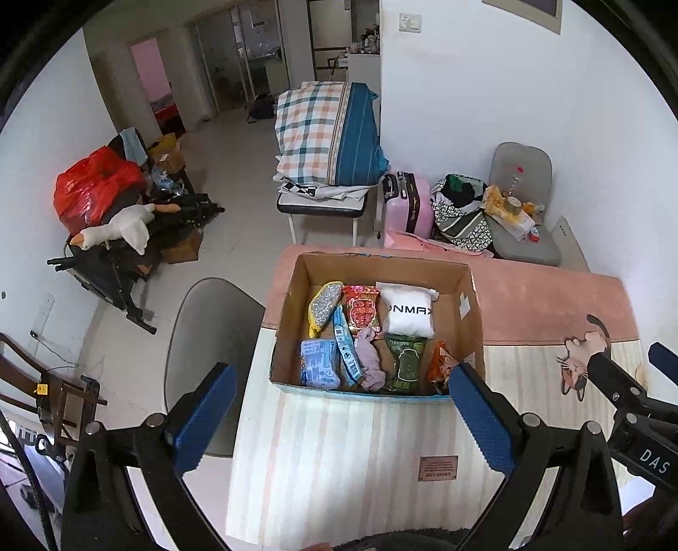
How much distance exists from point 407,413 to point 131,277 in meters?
2.026

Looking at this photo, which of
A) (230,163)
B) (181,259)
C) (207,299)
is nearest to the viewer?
(207,299)

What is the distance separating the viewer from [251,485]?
0.360 m

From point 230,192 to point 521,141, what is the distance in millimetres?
2150

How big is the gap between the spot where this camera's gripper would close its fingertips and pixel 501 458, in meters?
0.091

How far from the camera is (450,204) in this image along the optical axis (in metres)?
1.159

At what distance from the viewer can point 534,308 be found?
521 millimetres

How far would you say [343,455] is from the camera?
1.295 feet

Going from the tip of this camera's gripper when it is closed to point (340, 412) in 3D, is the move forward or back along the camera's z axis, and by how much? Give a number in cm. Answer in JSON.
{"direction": "forward", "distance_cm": 30.9}

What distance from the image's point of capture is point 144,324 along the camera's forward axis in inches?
52.41

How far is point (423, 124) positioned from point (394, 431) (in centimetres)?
119.9

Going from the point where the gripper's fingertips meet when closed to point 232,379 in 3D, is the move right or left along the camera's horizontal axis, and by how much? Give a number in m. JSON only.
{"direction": "left", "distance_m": 0.048}

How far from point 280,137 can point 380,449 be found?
4.252 feet

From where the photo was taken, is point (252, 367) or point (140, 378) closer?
point (252, 367)

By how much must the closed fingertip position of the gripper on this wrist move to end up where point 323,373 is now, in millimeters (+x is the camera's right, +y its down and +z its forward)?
(-29, 111, 302)

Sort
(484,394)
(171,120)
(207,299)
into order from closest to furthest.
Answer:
(484,394) < (207,299) < (171,120)

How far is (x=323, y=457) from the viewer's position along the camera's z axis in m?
0.394

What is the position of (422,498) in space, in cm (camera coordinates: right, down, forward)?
(14.6, 37.6, 33.8)

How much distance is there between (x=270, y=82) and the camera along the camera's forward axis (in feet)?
9.683

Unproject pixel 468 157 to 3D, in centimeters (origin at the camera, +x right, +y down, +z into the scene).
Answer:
(64.1, -65.3, 107.2)

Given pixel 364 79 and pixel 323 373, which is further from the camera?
pixel 364 79

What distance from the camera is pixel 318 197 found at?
3.791 feet

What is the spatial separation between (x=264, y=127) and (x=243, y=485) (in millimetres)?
3465

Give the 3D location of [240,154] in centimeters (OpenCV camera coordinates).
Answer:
(-107.7, -142.8, 237.5)

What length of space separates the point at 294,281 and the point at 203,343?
0.718 feet

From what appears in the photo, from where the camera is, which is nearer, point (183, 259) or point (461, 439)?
point (461, 439)

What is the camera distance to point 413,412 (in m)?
0.431
